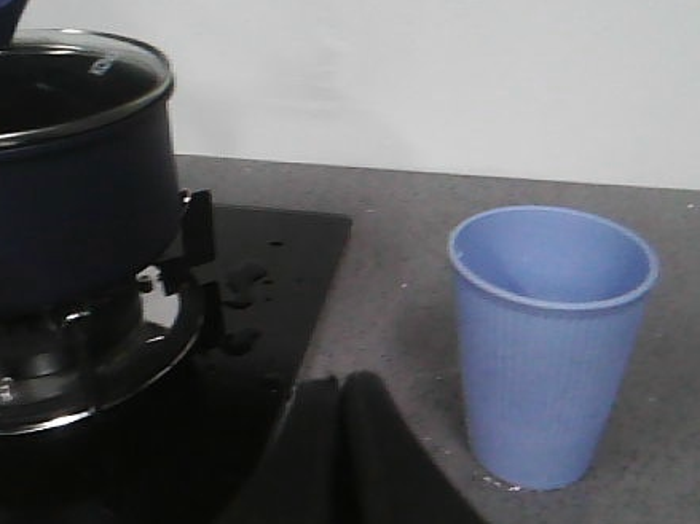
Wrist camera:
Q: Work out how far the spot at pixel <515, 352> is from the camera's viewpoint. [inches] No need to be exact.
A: about 12 in
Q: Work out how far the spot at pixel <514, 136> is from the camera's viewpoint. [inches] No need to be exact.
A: about 24 in
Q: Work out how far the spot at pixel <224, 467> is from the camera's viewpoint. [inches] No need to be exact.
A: about 14 in
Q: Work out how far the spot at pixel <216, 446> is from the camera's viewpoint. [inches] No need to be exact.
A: about 14 in
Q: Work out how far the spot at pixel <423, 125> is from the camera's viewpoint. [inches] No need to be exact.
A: about 24 in
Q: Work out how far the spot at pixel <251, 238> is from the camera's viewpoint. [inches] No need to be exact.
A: about 21 in
